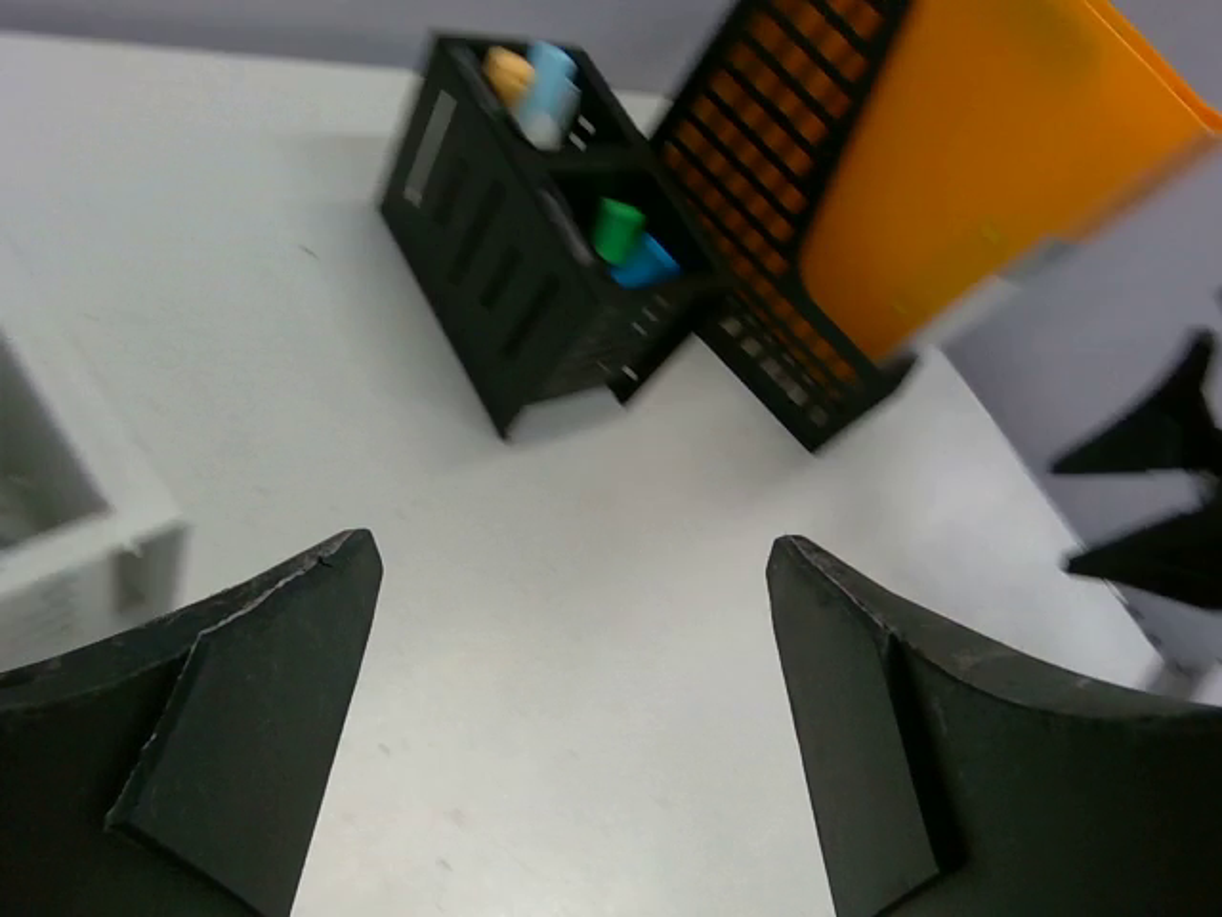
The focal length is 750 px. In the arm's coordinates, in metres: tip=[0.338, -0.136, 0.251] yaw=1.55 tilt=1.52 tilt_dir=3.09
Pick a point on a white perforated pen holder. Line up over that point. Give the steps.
White perforated pen holder: at (90, 524)
Going straight down, the gripper lands at: (328, 788)
Offset right in the picture ≈ -0.099 m
Offset up in the picture ≈ 0.033 m
Picture right, in the arm's axes = (cos(yaw), sin(yaw)) = (cos(1.55), sin(1.55)) = (0.021, 1.000)
Picture up, in the arm's axes = (-sin(yaw), cos(yaw)) = (-1.000, 0.021)
Move = offset right * picture right + offset up * picture up = -0.099 * (0.021, 1.000) + 0.033 * (-1.000, 0.021) = (-0.035, -0.098) m
Target = tip + move = (0.338, -0.136) + (-0.035, -0.098) = (0.303, -0.234) m
Length of the move = sqrt((-0.035)^2 + (-0.098)^2) = 0.104 m
Lined up before the move (within 0.02 m)? 0.104 >= 0.02, so no
